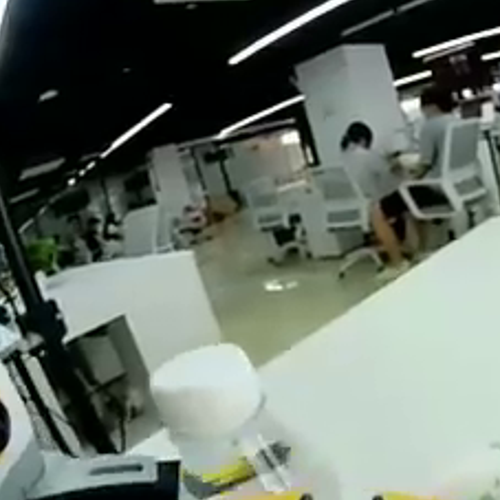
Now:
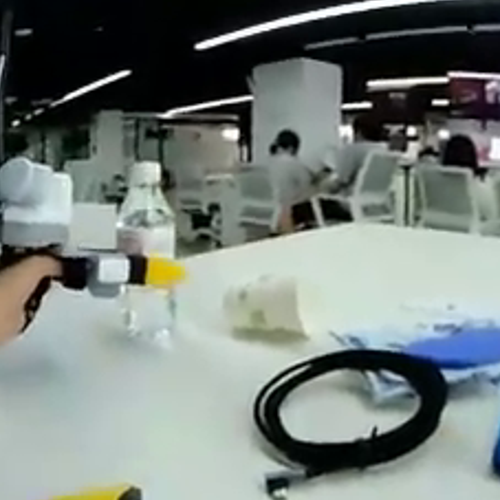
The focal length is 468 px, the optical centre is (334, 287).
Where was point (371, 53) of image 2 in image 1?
[407, 24]
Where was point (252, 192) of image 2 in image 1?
[333, 195]
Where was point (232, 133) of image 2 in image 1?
[291, 136]
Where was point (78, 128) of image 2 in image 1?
[136, 170]
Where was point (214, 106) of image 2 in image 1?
[267, 115]
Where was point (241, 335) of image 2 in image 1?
out of view
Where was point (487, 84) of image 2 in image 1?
out of view
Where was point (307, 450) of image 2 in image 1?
out of view
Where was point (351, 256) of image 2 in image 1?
out of view
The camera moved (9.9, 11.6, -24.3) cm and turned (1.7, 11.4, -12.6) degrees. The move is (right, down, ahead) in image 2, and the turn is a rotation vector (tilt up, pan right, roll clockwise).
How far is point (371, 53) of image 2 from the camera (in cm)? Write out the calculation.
In image 1: (407, 24)
Lens distortion: too large to triangulate
Estimated depth ~ 516.0 cm
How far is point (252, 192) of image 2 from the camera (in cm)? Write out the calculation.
In image 1: (333, 195)
Lens distortion: small
Without the rotation = (333, 195) rotated by (-1.7, -11.4, 12.6) degrees = (259, 200)
Disparity in y = 200 - 192 = 8 px, too small to triangulate
Estimated depth ~ 369.0 cm
